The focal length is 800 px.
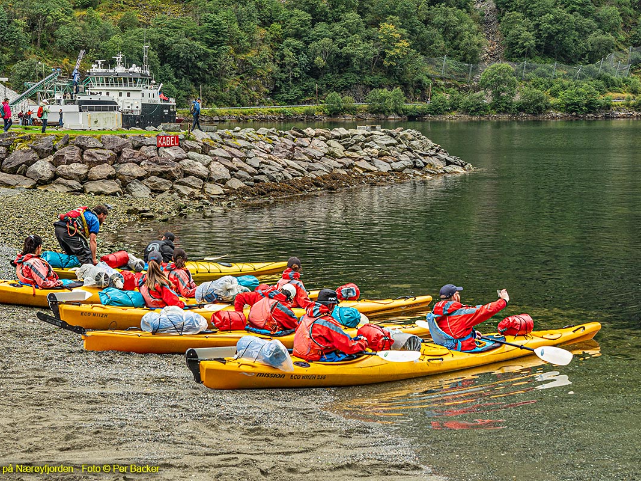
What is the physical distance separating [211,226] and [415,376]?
19629 millimetres

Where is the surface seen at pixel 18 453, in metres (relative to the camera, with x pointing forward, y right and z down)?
(10.17, -3.84, 2.70)

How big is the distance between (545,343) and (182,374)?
7524mm

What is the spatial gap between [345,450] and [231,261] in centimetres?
1523

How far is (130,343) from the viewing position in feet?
51.5

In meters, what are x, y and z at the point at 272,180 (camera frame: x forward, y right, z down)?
(46.13, -2.77, -3.48)

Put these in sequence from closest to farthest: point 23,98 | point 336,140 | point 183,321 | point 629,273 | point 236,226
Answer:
point 183,321 < point 629,273 < point 236,226 < point 336,140 < point 23,98

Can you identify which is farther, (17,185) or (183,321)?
(17,185)

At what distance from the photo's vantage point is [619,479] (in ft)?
35.4

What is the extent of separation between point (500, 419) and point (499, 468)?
194 cm

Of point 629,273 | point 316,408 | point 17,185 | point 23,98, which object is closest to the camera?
point 316,408

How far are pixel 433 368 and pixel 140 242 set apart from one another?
16639mm

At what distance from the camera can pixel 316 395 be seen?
46.3ft

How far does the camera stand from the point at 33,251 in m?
19.3

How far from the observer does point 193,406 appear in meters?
12.9

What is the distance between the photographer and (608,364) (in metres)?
16.0

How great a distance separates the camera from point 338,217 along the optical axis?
36310 millimetres

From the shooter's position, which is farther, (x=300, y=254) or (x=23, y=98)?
(x=23, y=98)

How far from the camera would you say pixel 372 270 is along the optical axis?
24.8 meters

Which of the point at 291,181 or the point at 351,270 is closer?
the point at 351,270

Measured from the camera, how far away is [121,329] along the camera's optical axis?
1712cm

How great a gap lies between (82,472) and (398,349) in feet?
24.6

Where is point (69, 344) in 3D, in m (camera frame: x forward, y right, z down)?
(15.99, -5.00, 2.08)
